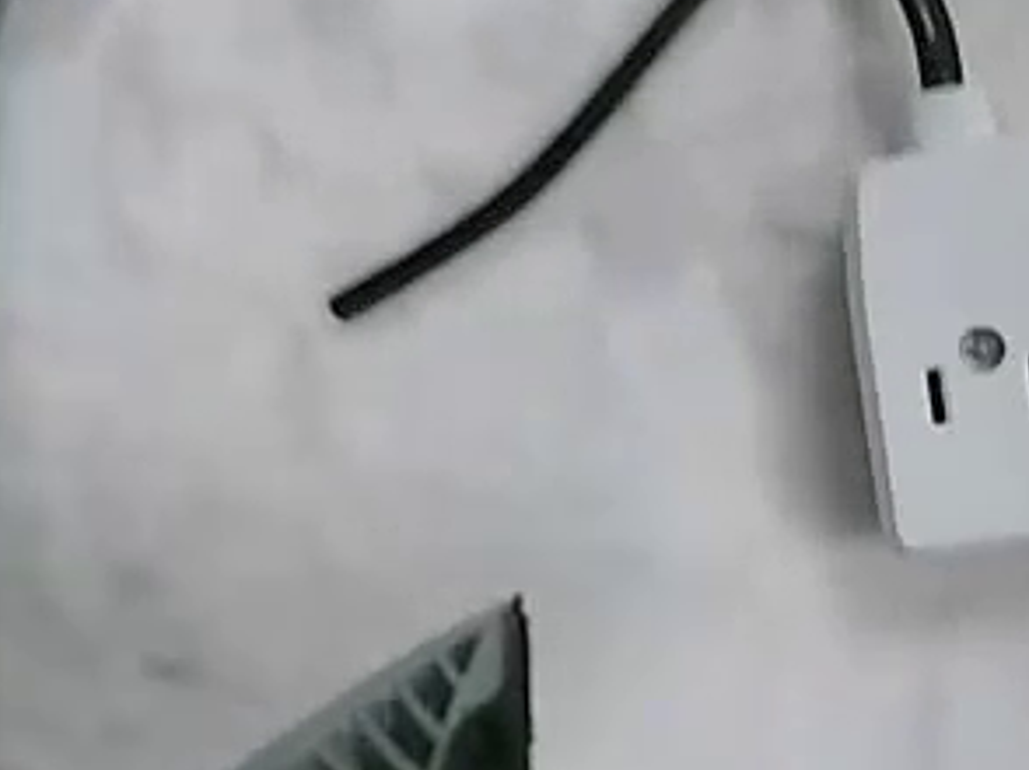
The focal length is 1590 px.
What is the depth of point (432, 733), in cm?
11.3
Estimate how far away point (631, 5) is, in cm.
19.4
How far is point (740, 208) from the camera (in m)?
0.195
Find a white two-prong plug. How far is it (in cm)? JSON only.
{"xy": [992, 432], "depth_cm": 18.5}
